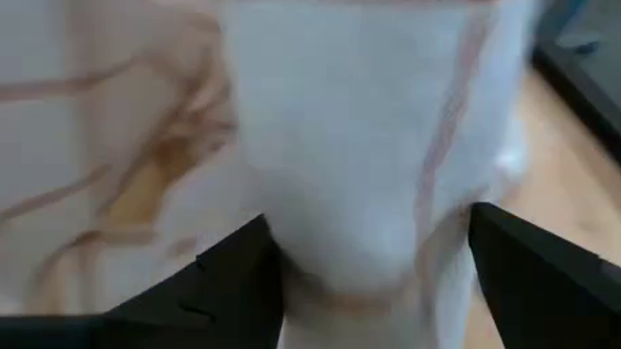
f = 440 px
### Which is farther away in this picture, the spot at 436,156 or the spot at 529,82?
The spot at 529,82

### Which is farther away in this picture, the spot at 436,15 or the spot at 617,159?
The spot at 617,159

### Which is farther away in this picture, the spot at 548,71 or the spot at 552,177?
The spot at 548,71

